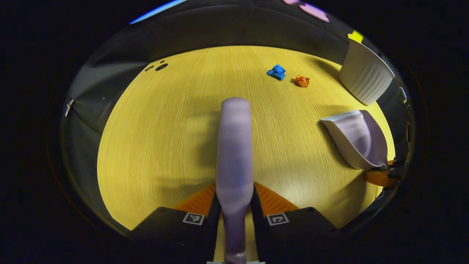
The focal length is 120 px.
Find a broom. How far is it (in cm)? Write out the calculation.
Position in the image: (234, 146)
Opposite edges: (215, 180), (253, 180)
Apparent size = 253 − 215 = 38 px
True size ≈ 3.8 cm
Depth = focal length × true size / apparent size = 120 × 3.8 / 38 = 12.0 cm
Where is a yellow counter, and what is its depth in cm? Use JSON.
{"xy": [154, 139], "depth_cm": 18.0}
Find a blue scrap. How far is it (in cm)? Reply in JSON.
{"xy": [277, 72], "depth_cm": 22.6}
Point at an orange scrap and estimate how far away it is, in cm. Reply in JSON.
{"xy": [301, 80], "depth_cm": 21.4}
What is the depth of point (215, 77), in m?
0.243
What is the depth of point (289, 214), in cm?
6.1
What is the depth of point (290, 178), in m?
0.143
